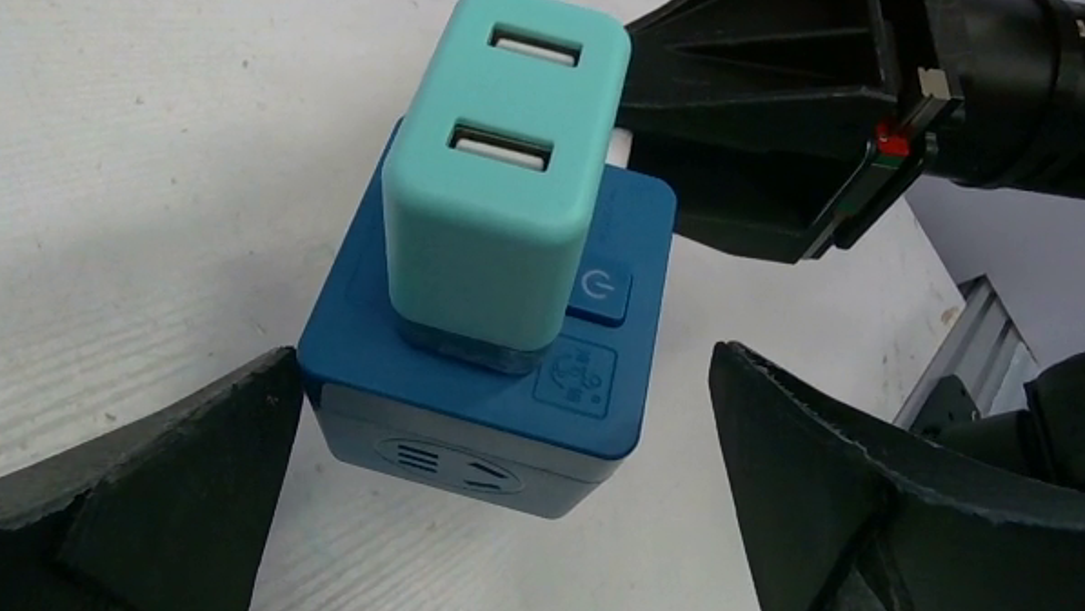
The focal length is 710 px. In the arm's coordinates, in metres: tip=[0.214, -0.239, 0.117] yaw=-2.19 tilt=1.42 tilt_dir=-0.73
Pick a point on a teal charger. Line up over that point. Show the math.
Teal charger: at (493, 168)
Where the gripper would land: (508, 359)
Error right in the picture ≈ -0.042 m
Error up in the picture ≈ -0.005 m (as if seen from straight overhead; perspective puts the point's pixel above the landing spot)
Picture right, in the arm's axes = (cos(yaw), sin(yaw)) = (cos(-2.19), sin(-2.19)) = (-0.580, -0.814)
Picture up, in the arm's axes = (-sin(yaw), cos(yaw)) = (0.814, -0.580)
Move = error right × picture right + error up × picture up = -0.042 × (-0.580, -0.814) + (-0.005) × (0.814, -0.580) = (0.020, 0.037) m
New position = tip + move = (0.214, -0.239) + (0.020, 0.037) = (0.234, -0.202) m
Length of the move = √(0.020² + 0.037²) = 0.042 m
Lined up before the move (within 0.02 m)? 0.042 ≥ 0.02, so no
